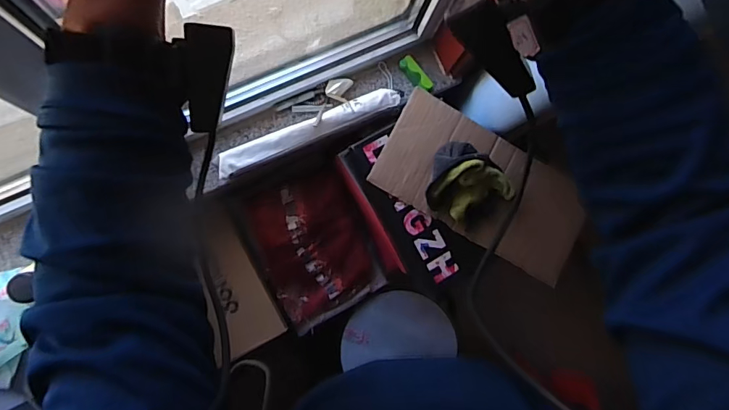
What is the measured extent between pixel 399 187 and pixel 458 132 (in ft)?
0.476

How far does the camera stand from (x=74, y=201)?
0.845 ft

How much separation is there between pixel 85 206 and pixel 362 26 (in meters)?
0.754

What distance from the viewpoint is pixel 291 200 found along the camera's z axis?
3.082 ft

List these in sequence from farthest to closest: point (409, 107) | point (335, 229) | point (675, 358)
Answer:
point (335, 229) > point (409, 107) > point (675, 358)

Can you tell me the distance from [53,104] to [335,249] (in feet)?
2.457

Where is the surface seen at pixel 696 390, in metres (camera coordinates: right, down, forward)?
(0.159, 0.089, 0.218)

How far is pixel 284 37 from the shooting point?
849 mm

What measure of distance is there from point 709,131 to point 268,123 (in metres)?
0.715

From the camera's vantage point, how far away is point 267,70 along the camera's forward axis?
82.5cm

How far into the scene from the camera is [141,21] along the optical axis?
10.65 inches

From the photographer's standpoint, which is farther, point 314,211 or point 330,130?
point 314,211

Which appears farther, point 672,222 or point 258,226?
point 258,226

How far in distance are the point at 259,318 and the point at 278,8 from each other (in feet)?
2.055

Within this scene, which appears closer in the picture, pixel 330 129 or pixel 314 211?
pixel 330 129

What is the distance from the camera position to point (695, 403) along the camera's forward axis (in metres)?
0.217

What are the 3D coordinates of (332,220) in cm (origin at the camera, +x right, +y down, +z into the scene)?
(-6.8, 3.4, 98.0)

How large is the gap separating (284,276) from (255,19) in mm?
527

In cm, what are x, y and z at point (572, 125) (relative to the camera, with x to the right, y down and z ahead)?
(12.5, -4.8, 27.2)

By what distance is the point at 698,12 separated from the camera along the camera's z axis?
0.986 ft

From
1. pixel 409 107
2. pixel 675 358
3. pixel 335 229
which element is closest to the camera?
pixel 675 358

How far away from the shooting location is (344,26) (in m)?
0.891

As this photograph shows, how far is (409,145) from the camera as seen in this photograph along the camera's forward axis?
2.516 feet
